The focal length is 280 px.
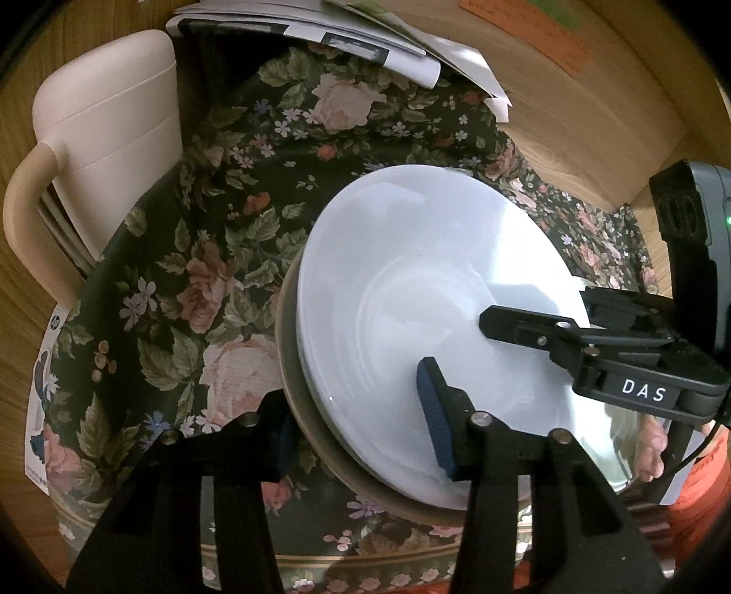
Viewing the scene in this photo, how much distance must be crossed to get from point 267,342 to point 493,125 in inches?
12.38

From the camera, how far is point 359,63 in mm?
168

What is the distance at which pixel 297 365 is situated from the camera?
0.089 metres

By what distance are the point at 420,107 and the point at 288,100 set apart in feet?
0.383

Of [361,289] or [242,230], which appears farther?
[242,230]

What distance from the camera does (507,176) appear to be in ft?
1.128

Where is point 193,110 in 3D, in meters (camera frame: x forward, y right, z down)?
(0.162, -0.143, -0.153)

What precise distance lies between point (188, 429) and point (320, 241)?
0.374 ft

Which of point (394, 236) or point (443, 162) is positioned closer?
point (394, 236)

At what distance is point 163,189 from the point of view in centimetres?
10.5

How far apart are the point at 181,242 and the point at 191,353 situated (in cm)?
6.5

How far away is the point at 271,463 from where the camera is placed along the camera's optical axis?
6.2 cm

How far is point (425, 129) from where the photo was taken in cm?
23.4

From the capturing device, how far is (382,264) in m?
0.132

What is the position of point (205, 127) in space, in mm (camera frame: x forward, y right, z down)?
(173, -132, -138)

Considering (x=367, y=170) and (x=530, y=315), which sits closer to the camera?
(x=530, y=315)

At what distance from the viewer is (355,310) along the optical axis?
11.9 centimetres
